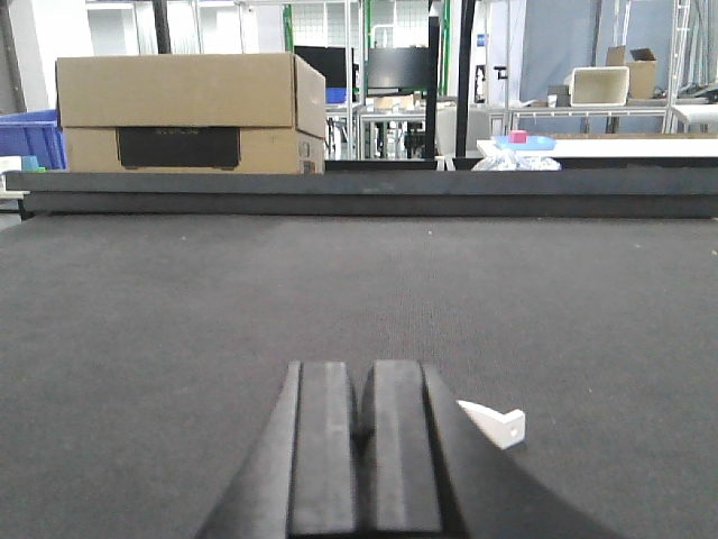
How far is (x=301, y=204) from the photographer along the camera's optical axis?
1020 millimetres

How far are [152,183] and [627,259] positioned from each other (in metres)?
0.809

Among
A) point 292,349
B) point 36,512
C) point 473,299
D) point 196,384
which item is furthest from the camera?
point 473,299

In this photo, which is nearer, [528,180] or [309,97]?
[528,180]

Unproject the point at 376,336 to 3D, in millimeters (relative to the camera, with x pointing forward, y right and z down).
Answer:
(544, 18, 84)

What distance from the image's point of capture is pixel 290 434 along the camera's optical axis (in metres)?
0.090

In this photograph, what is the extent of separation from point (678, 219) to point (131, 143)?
0.977m

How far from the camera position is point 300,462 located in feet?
0.274

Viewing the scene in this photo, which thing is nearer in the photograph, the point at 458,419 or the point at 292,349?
the point at 458,419

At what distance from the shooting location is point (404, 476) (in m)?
0.081

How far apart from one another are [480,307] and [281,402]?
0.524 m

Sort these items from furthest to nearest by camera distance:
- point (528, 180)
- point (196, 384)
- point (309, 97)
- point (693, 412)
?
point (309, 97) > point (528, 180) > point (196, 384) > point (693, 412)

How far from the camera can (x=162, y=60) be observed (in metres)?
1.012

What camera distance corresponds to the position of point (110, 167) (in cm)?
106.9

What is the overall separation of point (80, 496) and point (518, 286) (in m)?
0.489

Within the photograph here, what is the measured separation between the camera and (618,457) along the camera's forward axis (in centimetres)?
36.3

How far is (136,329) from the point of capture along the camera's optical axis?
0.570 meters

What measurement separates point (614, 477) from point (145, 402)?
339 millimetres

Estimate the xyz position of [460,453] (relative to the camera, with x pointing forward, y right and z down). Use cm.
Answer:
(8.3, 1.5, 3.0)

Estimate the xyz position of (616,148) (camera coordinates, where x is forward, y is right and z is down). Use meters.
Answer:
(2.112, 0.976, -0.384)

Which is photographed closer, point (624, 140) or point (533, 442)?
point (533, 442)

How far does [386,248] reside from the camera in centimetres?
81.6

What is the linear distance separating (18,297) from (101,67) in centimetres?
53.7
